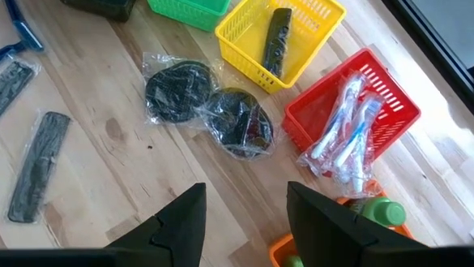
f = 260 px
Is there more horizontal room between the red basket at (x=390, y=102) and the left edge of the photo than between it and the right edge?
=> Yes
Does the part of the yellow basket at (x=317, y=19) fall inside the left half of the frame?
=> No
